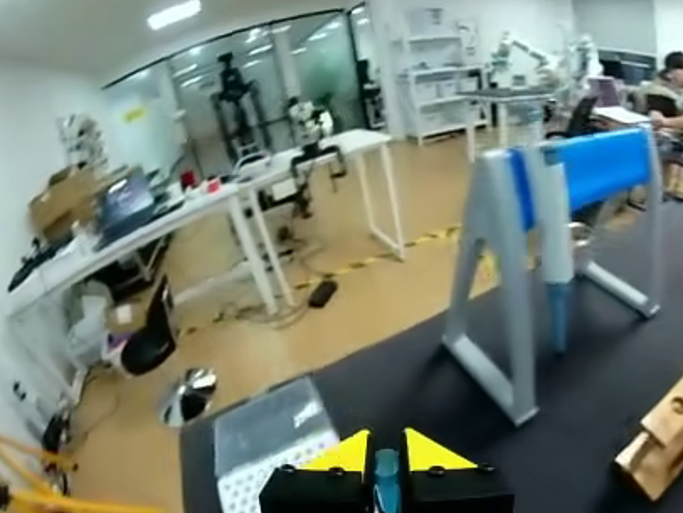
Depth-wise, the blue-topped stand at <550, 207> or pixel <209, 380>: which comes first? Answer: the blue-topped stand at <550, 207>
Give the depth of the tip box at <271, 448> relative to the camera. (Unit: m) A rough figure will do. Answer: 0.3 m
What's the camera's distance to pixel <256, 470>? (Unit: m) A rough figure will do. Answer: 0.3 m
